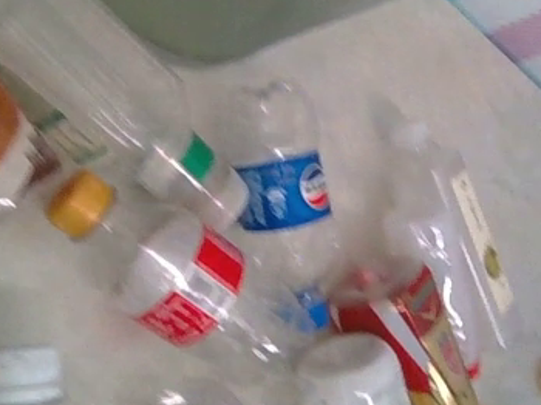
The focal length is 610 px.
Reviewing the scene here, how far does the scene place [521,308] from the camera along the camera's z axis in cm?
66.8

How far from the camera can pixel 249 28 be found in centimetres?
31.7

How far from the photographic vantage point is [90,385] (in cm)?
31.1

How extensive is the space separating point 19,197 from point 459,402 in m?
0.332

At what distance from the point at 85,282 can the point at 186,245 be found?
0.064 m

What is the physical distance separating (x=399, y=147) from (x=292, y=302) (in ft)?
0.699

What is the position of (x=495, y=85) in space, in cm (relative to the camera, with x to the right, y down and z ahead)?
(27.3, -14.2, 72.4)

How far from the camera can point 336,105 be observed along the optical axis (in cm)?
49.4

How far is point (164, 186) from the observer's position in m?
0.316

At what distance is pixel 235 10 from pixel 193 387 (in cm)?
21.0

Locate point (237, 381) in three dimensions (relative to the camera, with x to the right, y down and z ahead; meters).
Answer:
(-0.020, 0.106, 0.368)

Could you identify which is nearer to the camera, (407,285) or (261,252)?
(261,252)

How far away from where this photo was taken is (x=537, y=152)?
779mm

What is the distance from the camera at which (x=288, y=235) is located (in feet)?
1.194

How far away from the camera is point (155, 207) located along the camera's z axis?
1.036 ft

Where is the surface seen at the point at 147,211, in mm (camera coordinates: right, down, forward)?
(-63, 4, 312)

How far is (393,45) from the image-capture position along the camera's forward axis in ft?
1.887

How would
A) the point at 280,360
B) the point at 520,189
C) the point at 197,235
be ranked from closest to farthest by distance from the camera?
the point at 197,235
the point at 280,360
the point at 520,189

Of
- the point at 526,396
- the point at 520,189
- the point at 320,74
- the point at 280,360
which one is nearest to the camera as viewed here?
the point at 280,360

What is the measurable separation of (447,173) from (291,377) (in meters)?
0.220

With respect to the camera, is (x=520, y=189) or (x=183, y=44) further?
(x=520, y=189)

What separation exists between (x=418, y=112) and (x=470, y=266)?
16.9 cm

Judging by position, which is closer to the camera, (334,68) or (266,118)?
(266,118)
